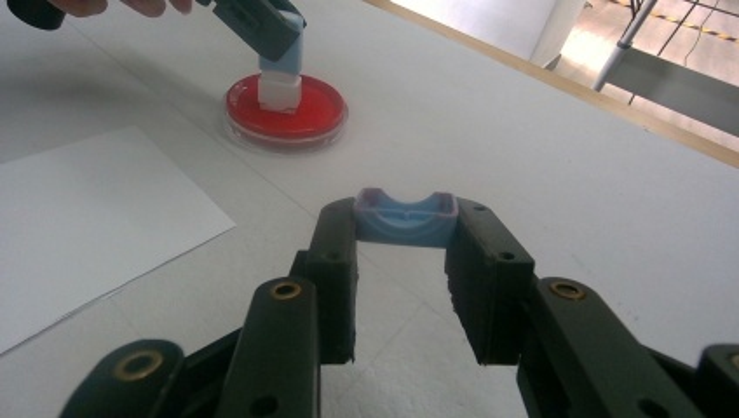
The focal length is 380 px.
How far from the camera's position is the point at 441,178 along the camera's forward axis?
237 mm

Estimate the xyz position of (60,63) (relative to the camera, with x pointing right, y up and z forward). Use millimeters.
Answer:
(-212, 100, 258)

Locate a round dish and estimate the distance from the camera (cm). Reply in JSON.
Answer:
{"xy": [319, 114], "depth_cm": 24.4}

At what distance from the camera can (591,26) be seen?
114.27 inches

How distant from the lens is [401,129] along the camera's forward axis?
0.270 metres

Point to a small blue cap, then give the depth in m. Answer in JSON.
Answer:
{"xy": [405, 216], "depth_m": 0.084}

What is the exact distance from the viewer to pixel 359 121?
269 mm

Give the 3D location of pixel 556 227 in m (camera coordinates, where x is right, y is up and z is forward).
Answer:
(0.111, -0.011, 0.223)

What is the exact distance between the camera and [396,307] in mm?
167

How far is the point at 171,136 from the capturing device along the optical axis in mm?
224

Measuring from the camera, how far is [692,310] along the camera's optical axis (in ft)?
0.638

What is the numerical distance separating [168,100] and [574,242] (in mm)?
268

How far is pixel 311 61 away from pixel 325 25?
0.086 metres

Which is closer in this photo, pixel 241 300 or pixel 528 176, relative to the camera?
pixel 241 300

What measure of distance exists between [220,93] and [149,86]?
4.6cm

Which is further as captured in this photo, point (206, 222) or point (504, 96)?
point (504, 96)

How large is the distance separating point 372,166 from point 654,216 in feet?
0.615

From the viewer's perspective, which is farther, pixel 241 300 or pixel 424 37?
pixel 424 37

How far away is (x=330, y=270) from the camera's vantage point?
6.4 centimetres
